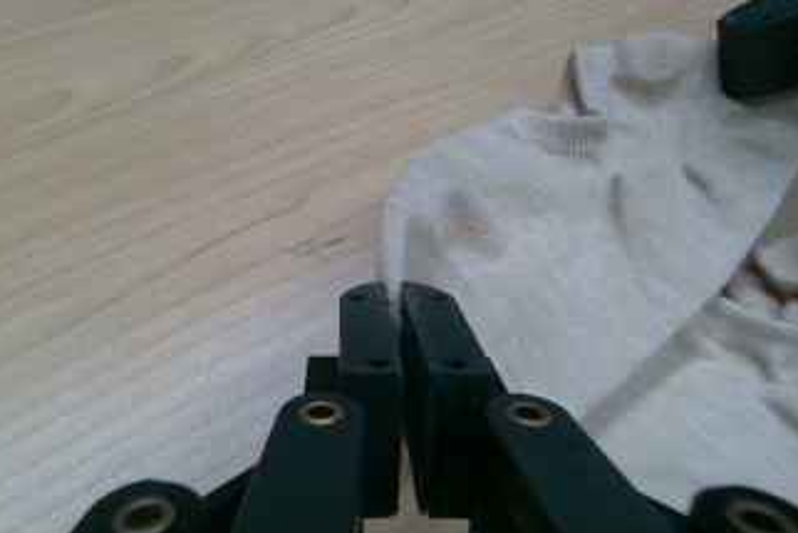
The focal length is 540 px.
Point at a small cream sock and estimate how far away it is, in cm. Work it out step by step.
Position in the image: (578, 216)
Edge pixels: (500, 119), (717, 288)
Apparent size = √((717 − 500)² + (288 − 119)²) = 275 px
True size ≈ 8.4 cm
Distance from the camera = focal length × true size ÷ apparent size = 540 × 8.4 ÷ 275 = 16.5 cm
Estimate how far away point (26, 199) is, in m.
0.171
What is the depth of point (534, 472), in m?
0.061
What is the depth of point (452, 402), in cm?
7.8
